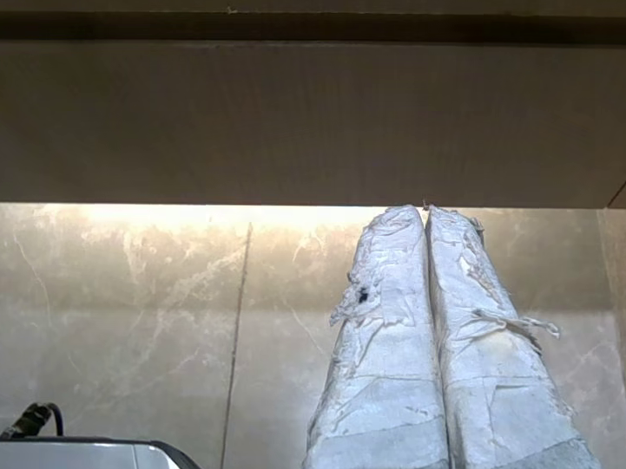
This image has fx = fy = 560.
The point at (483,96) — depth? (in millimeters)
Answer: 508 mm.
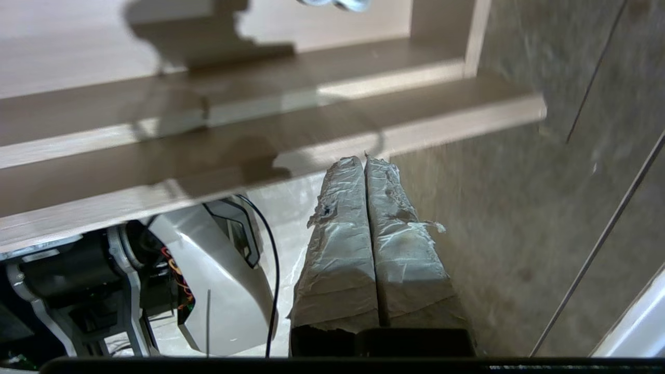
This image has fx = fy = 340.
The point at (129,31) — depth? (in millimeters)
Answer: 358 mm.
